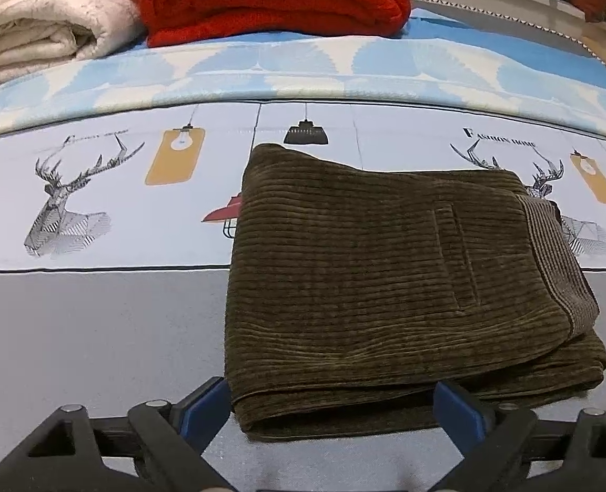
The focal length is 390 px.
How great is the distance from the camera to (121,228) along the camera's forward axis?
1.291 ft

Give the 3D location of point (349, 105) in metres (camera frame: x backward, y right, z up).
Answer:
(-0.564, 0.066, 0.214)

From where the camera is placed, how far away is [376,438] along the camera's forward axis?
9.83 inches

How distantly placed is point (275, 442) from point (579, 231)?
42.6 cm

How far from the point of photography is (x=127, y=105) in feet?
1.86

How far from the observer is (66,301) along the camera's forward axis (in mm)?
331

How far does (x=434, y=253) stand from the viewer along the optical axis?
0.986 ft

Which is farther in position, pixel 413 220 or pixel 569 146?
pixel 569 146

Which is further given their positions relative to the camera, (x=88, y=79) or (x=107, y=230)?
(x=88, y=79)

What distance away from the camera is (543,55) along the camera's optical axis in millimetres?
848

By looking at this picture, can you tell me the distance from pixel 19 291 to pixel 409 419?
0.40m

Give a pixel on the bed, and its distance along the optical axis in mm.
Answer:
[56, 334], 307 mm

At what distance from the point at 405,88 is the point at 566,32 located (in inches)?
42.27

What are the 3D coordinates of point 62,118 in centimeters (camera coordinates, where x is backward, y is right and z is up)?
(-56.6, -42.2, 23.4)

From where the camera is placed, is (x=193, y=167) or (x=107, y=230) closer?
(x=107, y=230)

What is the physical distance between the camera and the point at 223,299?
334 mm

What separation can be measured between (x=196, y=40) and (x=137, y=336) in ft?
2.23

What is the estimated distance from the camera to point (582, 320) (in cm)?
24.4
